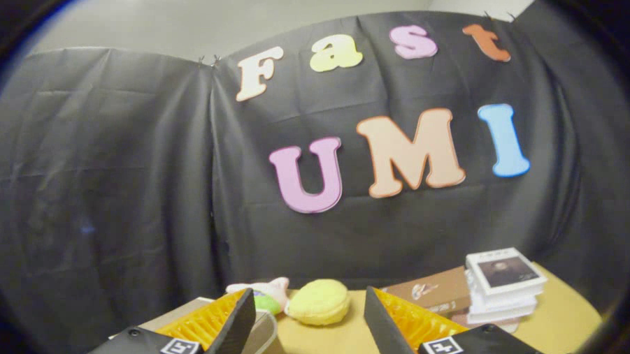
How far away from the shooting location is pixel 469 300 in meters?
0.325

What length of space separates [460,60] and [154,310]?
1.681m

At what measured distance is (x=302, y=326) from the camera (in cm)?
46.5

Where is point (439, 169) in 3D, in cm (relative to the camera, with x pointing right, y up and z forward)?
(43.0, 4.2, 71.7)

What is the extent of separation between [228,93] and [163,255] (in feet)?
3.232

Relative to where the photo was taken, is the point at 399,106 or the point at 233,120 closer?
the point at 399,106

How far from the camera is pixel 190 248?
2.835ft

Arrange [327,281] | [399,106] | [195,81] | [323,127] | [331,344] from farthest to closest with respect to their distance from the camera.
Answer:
1. [195,81]
2. [323,127]
3. [399,106]
4. [327,281]
5. [331,344]

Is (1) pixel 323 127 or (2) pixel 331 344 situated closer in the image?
(2) pixel 331 344

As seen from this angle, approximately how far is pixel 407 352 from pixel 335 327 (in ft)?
1.703

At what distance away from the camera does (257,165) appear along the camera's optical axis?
1026 mm

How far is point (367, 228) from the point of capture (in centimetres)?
81.6

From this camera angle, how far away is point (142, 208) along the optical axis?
28.42 inches

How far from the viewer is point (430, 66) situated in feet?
2.388

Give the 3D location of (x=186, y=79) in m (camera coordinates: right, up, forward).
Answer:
(-0.703, 0.648, 1.021)

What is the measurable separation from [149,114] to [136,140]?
0.167 meters

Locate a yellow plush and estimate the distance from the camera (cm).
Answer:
[319,301], 47.3 cm

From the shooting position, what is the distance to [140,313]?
1.712ft
